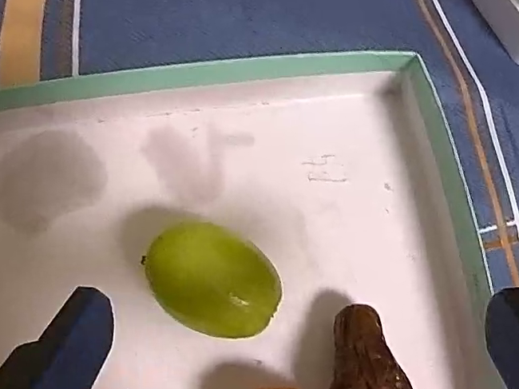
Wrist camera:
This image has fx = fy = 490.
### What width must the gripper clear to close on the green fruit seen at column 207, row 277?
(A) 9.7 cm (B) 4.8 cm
(B) 4.8 cm

